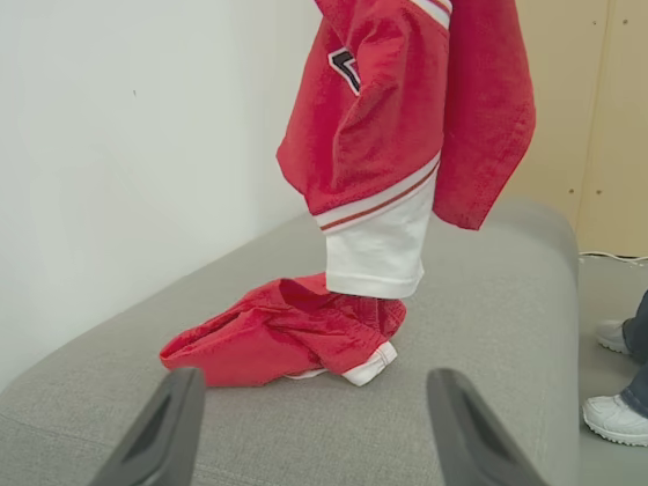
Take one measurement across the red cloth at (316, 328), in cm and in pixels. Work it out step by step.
Physical size ≈ 17.9 cm
Edge pixels: (188, 330), (398, 328)
Size in pixels = √((398 - 188)² + (330 - 328)²) = 210 px
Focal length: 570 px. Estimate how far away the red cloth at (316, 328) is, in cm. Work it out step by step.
Depth = focal length × physical size / size in pixels = 570 × 17.9 / 210 = 48.6 cm
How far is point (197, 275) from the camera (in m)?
0.801
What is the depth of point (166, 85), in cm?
76.1
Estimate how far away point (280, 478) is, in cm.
41.3
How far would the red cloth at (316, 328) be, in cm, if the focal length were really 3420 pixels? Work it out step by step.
Depth = focal length × physical size / size in pixels = 3420 × 17.9 / 210 = 291.5 cm
